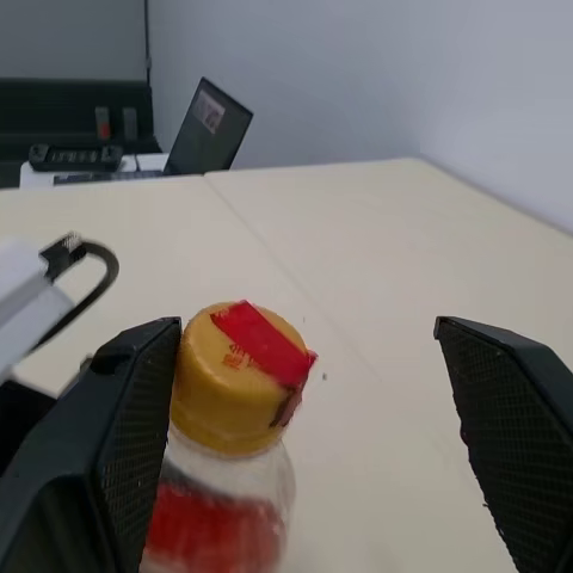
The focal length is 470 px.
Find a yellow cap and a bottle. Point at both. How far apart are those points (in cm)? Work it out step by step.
Yellow cap: pixel (228, 406), depth ≈ 9.2 cm
Bottle: pixel (245, 498), depth ≈ 12.2 cm
Gap across the image ≈ 3.2 cm
Depth gap = 12.2 - 9.2 = 3.0 cm
Straight-line distance = √(gap across the image² + depth gap²) = √(3.2² + 3.0²) = 4.4 cm
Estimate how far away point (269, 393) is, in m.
0.092
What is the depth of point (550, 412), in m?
0.066
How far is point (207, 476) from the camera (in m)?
0.113
